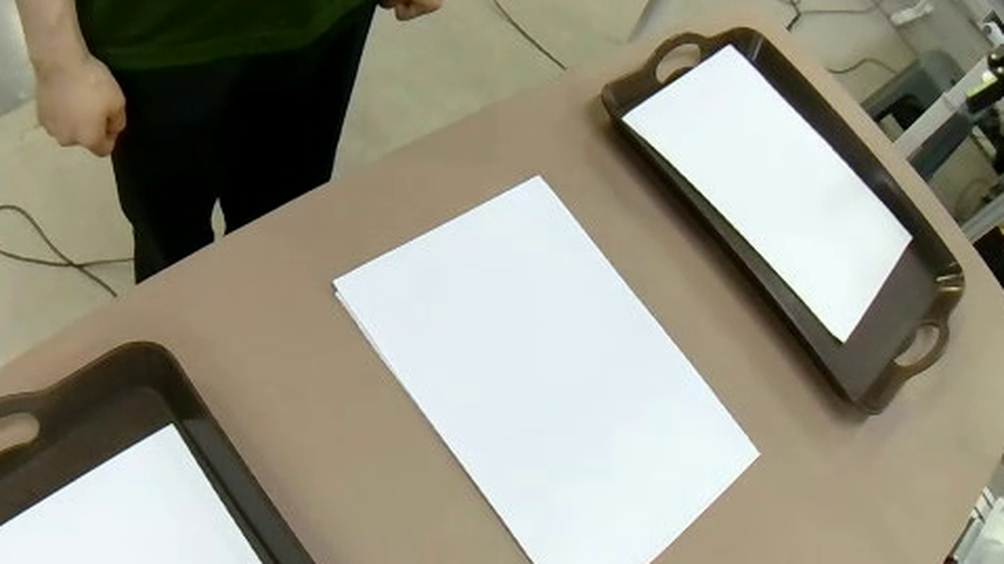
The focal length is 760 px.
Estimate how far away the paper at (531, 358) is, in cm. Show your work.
True size ≈ 30.2 cm
Opposite edges: (433, 230), (672, 541)
Size in pixels = √((672 − 433)² + (541 − 230)²) = 392 px
Distance from the camera = focal length × true size ÷ size in pixels = 760 × 30.2 ÷ 392 = 58.6 cm
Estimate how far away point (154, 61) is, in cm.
62.1
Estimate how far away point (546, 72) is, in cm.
190.6
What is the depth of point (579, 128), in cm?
66.5
